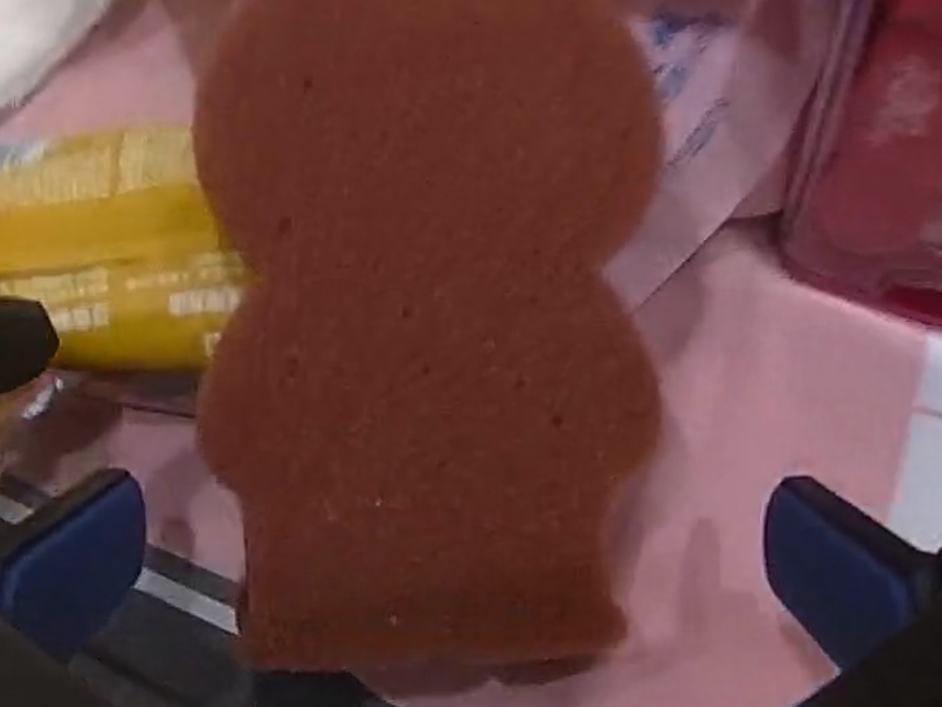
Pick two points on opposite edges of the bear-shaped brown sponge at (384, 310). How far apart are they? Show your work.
Physical size ≈ 6.0 cm
Edges: (236, 312), (626, 308)
Size in pixels = √((626 - 236)² + (312 - 308)²) = 390 px
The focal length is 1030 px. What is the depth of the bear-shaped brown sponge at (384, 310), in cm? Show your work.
Depth = focal length × physical size / size in pixels = 1030 × 6.0 / 390 = 15.8 cm
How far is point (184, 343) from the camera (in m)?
0.182
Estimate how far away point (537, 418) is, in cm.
15.6
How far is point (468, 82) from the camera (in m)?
0.157
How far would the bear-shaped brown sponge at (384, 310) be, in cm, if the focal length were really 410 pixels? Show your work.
Depth = focal length × physical size / size in pixels = 410 × 6.0 / 390 = 6.3 cm
